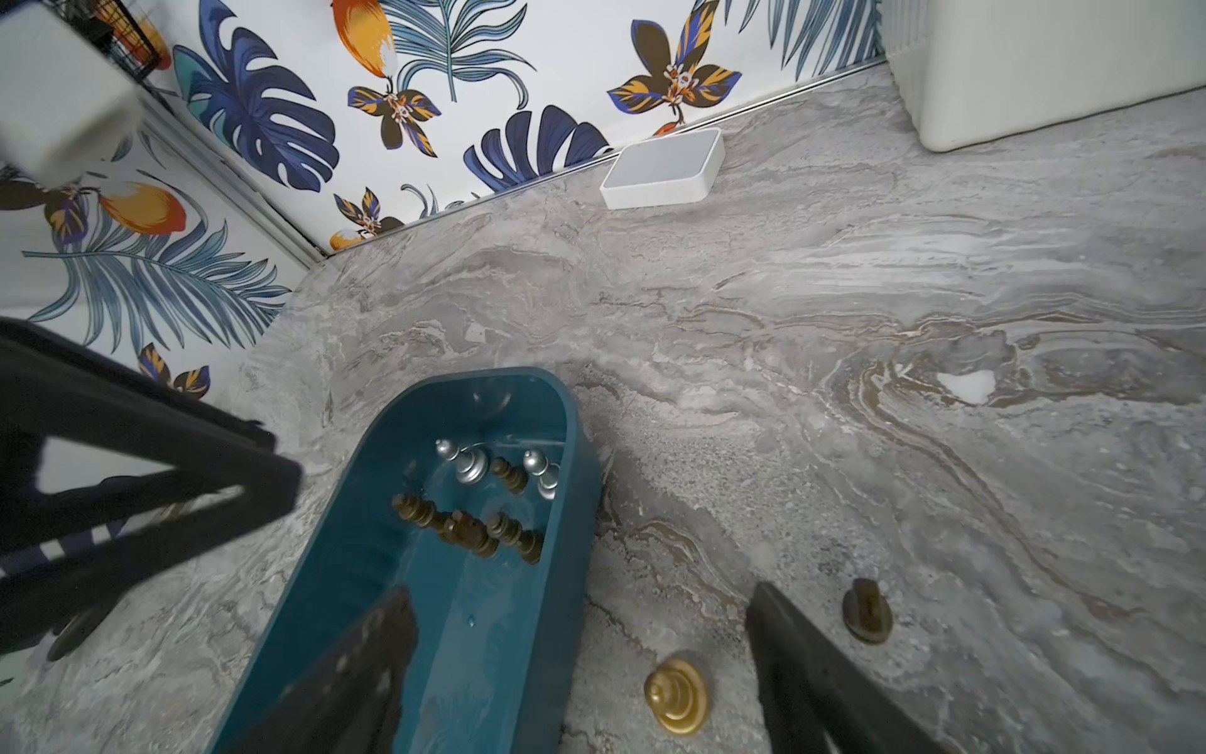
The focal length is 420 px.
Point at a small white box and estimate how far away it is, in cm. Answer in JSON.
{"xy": [663, 168], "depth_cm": 38.9}
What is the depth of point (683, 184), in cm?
37.1
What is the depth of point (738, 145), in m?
0.40
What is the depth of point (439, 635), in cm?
25.0
